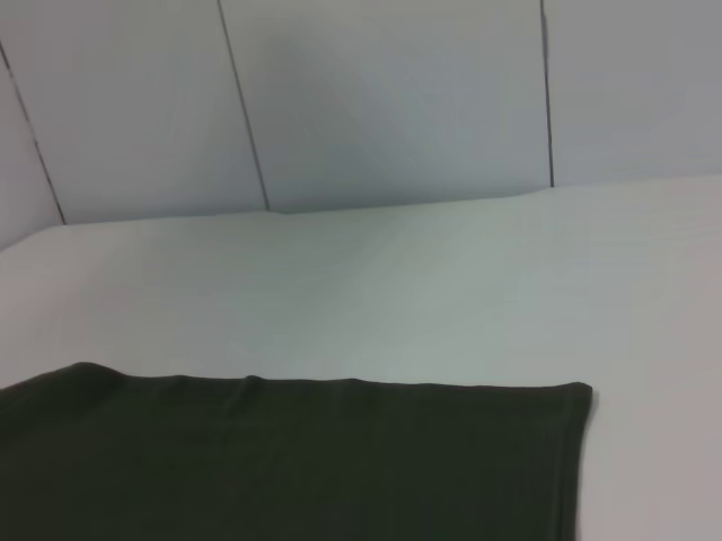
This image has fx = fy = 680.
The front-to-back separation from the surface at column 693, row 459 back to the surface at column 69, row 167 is 69 cm.
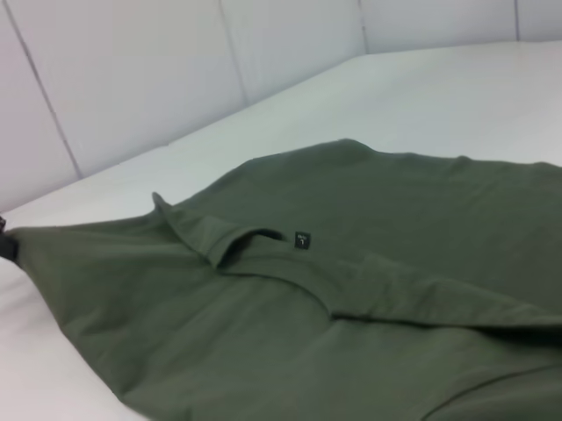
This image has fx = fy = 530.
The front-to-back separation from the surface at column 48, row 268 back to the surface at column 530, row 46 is 51 cm.
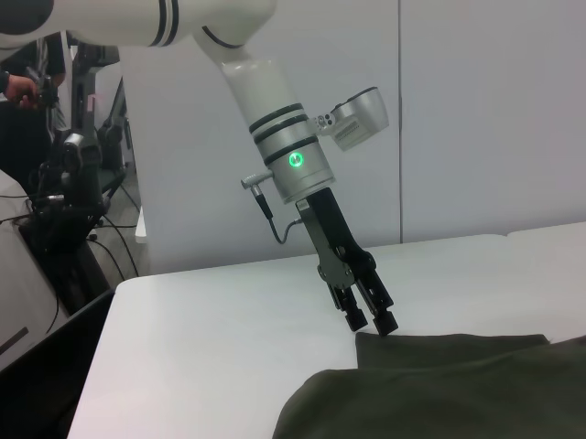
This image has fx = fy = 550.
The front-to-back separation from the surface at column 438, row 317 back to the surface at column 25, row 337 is 105 cm.
